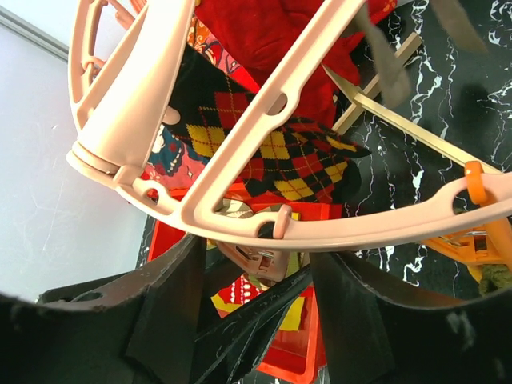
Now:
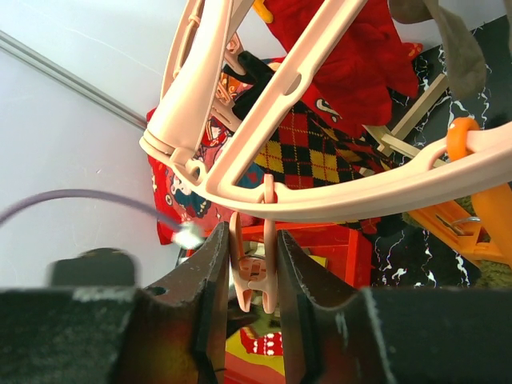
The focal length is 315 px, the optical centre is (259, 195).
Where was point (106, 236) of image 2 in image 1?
[69, 196]
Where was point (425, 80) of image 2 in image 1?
[397, 38]
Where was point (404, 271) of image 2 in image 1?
hidden
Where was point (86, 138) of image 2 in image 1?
[36, 89]
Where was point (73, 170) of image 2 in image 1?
[24, 125]
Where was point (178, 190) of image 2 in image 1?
hidden
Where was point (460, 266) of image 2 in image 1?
hidden
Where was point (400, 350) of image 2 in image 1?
on the gripper
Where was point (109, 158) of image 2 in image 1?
[65, 113]
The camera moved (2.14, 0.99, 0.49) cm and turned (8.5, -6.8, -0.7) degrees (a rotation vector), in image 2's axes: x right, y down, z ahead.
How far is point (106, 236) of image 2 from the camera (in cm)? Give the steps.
In image 1: (69, 196)
Lens distortion: small
Without the rotation = (69, 196) rotated by (-8.5, 6.8, 0.7) degrees = (115, 240)
Parallax in x = 115 - 106 = 9 px, too small to triangulate
Depth ~ 84.8 cm
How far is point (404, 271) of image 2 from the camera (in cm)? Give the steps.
In image 1: hidden, so can't triangulate
Depth ~ 44.5 cm
